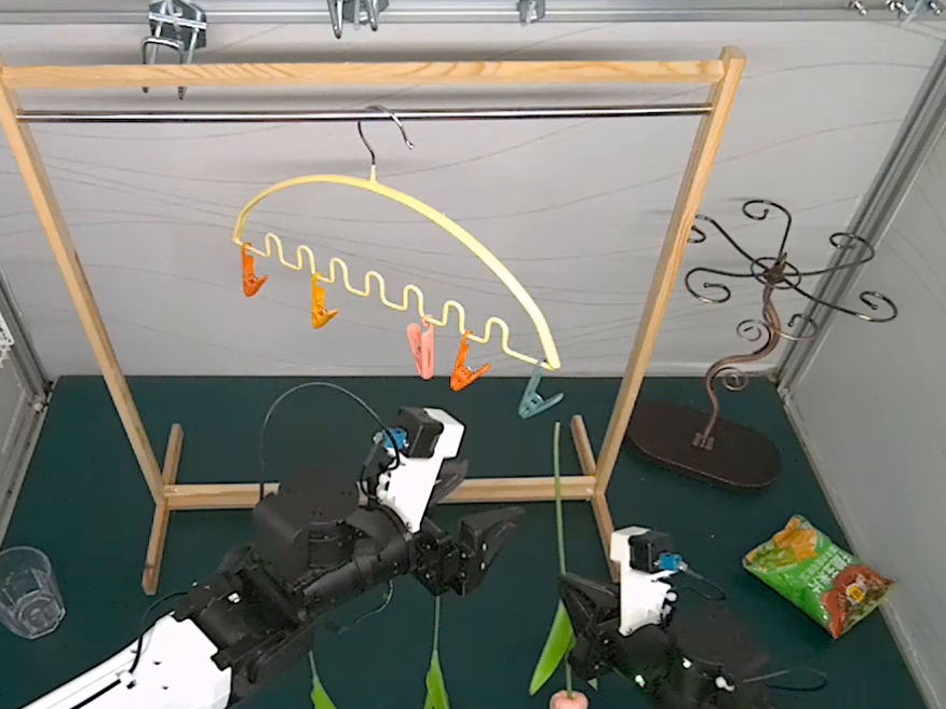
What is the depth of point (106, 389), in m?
0.89
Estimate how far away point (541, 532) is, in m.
0.80
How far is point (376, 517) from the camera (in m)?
0.63
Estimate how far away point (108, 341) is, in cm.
86.0
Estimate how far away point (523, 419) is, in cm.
77.9
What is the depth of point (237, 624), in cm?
54.8
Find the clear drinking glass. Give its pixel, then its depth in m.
(23, 595), 0.992 m
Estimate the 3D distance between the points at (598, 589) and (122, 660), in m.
0.45
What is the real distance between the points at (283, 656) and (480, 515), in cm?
18.6
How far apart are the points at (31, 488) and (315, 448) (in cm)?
40.5
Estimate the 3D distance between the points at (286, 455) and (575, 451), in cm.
42.3
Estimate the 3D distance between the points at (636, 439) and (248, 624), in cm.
76.7
